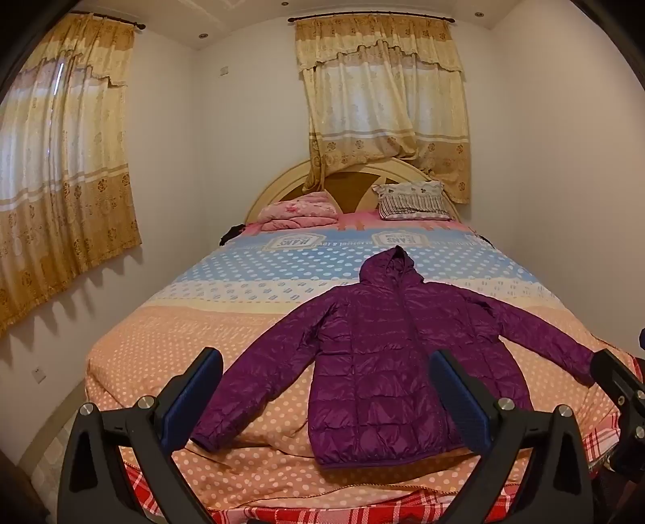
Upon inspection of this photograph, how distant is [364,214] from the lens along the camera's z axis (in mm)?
1937

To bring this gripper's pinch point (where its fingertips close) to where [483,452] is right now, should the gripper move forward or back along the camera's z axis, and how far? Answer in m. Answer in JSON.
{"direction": "back", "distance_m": 0.078}

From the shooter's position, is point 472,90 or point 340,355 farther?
point 472,90

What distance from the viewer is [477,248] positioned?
3.635 ft

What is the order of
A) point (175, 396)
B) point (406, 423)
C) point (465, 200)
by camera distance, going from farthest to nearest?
1. point (465, 200)
2. point (406, 423)
3. point (175, 396)

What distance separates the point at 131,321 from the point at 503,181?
278.3 cm

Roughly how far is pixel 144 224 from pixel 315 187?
4.865 ft

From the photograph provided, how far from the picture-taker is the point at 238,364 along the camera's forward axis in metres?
0.49

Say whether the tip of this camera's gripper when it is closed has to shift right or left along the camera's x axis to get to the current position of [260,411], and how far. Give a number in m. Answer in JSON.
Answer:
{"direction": "left", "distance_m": 0.117}

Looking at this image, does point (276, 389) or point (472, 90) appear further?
point (472, 90)

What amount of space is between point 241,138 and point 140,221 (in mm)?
1224

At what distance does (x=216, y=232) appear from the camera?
242.8cm

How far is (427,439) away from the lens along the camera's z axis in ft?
0.95

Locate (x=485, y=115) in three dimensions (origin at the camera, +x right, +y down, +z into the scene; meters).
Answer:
(1.454, -1.479, 1.531)

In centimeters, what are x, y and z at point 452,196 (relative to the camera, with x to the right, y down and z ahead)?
(111.5, -71.5, 189.0)

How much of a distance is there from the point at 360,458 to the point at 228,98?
277.8cm

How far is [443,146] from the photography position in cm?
177.5

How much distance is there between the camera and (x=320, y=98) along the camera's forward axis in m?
1.75

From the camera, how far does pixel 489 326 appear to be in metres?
0.50

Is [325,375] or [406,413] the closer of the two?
[406,413]

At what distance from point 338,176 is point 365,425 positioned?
2007 millimetres

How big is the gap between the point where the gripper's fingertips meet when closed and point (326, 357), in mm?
389

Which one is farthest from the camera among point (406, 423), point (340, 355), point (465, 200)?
point (465, 200)

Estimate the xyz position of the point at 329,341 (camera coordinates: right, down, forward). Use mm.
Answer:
(10, 143, 546)

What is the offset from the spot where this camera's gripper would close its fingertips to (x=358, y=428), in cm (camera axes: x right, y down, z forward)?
(5.3, 20.2, 20.6)

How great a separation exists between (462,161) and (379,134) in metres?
0.78

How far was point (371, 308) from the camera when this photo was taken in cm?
65.4
